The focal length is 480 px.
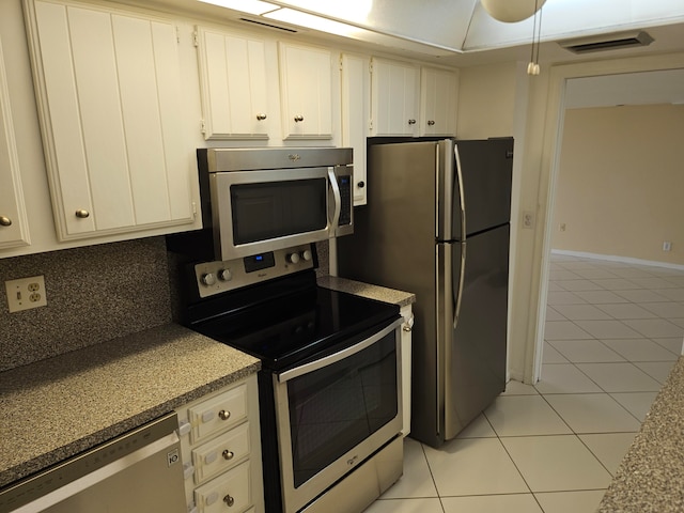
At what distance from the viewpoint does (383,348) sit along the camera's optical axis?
2195 millimetres

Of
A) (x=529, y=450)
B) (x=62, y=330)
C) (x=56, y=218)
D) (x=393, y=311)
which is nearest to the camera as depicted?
(x=56, y=218)

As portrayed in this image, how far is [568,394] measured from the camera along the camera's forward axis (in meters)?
3.18

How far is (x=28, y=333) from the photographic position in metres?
1.63

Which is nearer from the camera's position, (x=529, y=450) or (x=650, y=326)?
(x=529, y=450)

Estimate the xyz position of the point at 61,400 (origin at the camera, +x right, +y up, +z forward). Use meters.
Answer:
(-0.82, -0.42, 1.41)

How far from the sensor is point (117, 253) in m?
1.84

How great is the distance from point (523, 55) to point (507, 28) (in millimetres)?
324

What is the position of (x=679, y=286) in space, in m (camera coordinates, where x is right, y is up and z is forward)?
(3.88, -0.35, 5.51)

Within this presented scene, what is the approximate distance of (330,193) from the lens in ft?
6.98

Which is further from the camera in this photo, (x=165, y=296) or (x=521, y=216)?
(x=521, y=216)

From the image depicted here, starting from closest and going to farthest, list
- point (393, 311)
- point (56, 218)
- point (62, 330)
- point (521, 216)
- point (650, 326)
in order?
point (56, 218)
point (62, 330)
point (393, 311)
point (521, 216)
point (650, 326)

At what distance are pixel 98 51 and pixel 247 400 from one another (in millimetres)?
1195

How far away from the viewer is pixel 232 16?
170 centimetres

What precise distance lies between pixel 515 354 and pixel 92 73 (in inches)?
119

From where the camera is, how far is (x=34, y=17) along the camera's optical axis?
4.21 ft

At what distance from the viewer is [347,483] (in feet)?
6.79

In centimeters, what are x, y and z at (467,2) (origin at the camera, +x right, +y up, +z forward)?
(63, 127, 240)

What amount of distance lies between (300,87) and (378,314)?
3.40 ft

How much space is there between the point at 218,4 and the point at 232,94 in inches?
12.1

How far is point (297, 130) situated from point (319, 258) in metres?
0.86

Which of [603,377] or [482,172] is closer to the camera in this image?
[482,172]

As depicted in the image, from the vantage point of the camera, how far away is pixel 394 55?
2.52 meters
